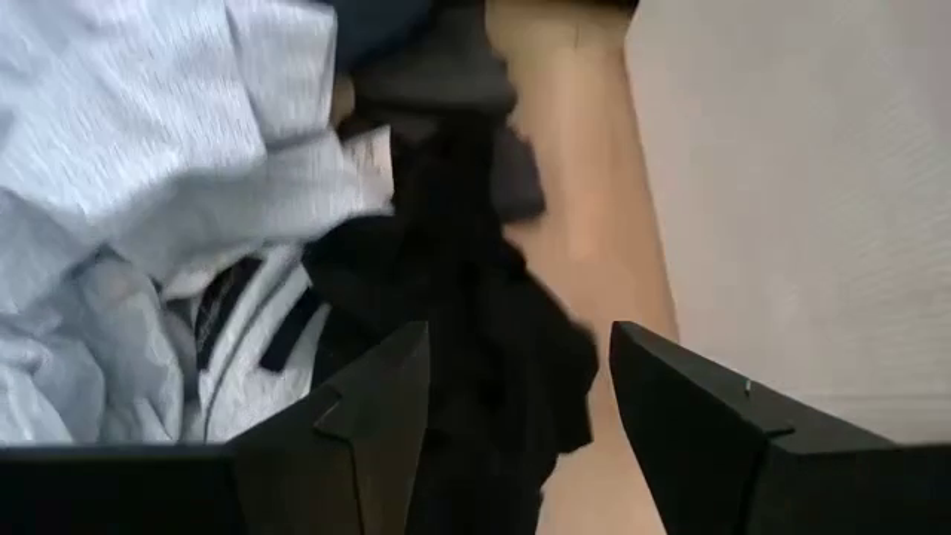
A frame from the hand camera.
How far do the fingertips need to slide left or right to match up with the dark grey garment located at column 443, row 75?
Answer:
left 0.030 meters
Which vertical adjustment, up or down in the camera picture, aims the jaws straight at the dark grey garment located at column 443, row 75?
Answer:
up
From what the wrist cam shows, up or down to be dead-on the grey cloth located at column 156, row 89?
Answer:
up
Should the TCP slide left or right to align with the grey cloth located at column 156, row 89?
Answer:
left
From where this photo was taken, how far away is the dark grey garment located at column 443, row 75?
Answer:
0.315 meters
